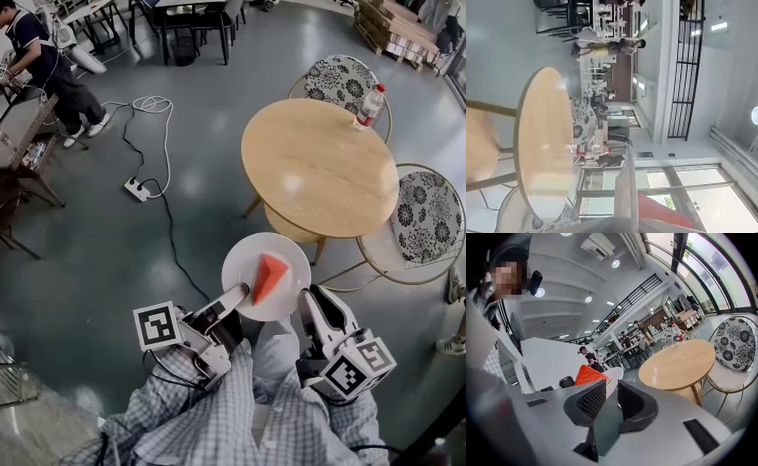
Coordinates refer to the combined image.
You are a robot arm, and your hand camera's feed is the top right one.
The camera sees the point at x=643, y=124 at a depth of 5.89 m.
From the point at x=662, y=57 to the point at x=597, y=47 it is 1.78 m.
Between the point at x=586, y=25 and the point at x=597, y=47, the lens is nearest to the point at x=586, y=25.
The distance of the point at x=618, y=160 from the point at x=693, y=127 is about 2.83 m.
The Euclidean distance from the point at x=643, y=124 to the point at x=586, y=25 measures 4.52 m.
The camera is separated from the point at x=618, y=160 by 3.91 m.
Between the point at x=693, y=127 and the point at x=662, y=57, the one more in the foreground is the point at x=662, y=57.
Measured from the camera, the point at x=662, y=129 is 4.78 m away.
